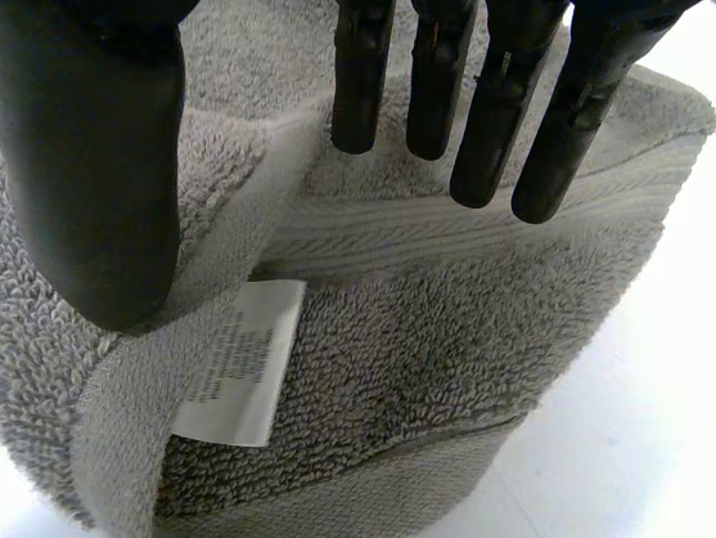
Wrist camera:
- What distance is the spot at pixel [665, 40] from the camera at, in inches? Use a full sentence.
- The camera sees the spot at pixel [665, 40] at a depth of 16.5 inches.
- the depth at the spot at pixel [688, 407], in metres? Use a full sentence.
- The spot at pixel [688, 407] appears at a camera distance of 0.189 metres.
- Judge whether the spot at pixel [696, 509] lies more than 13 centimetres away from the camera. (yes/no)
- yes
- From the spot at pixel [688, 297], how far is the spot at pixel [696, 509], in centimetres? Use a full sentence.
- The real-world distance between the spot at pixel [688, 297] and the spot at pixel [696, 509] is approximately 10.2 centimetres.
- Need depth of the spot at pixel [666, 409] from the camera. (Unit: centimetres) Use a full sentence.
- The spot at pixel [666, 409] appears at a camera distance of 18.5 centimetres.
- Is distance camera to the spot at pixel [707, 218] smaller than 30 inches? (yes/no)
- yes
